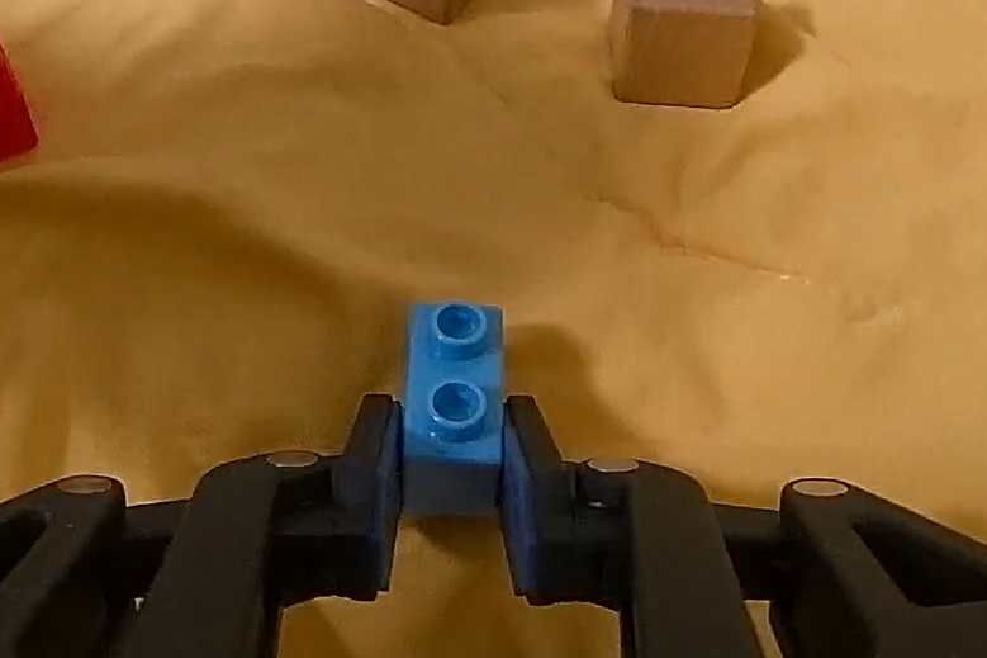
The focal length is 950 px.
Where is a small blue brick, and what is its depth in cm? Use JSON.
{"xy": [452, 406], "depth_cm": 12.3}
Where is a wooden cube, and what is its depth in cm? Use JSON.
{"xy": [684, 12], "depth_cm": 18.8}
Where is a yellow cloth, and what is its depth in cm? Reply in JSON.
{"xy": [902, 274], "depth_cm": 17.8}
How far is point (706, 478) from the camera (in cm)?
15.2
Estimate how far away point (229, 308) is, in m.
0.17
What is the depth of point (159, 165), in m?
0.18
